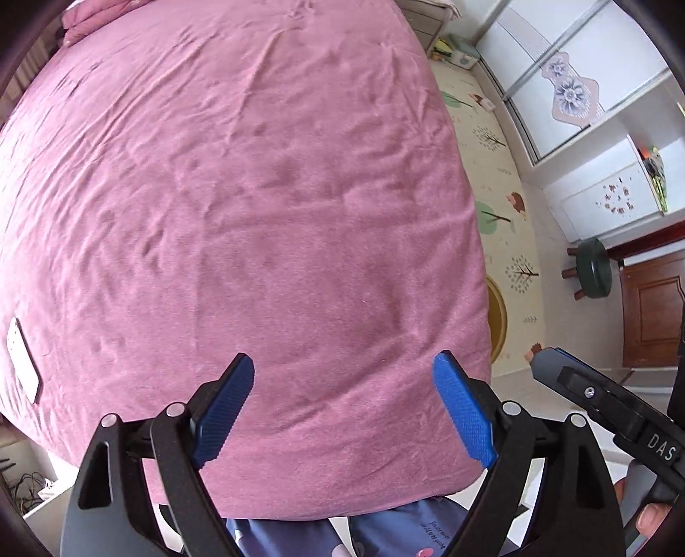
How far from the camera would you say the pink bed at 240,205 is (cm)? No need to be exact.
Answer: 29 cm
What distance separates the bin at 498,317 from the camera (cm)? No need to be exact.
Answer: 66 cm
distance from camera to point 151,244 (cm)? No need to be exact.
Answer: 26 cm
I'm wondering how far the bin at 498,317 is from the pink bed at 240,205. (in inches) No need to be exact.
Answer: 28 in
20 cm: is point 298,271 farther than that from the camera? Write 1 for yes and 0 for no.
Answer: 1
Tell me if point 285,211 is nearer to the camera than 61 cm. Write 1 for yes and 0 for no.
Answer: 1
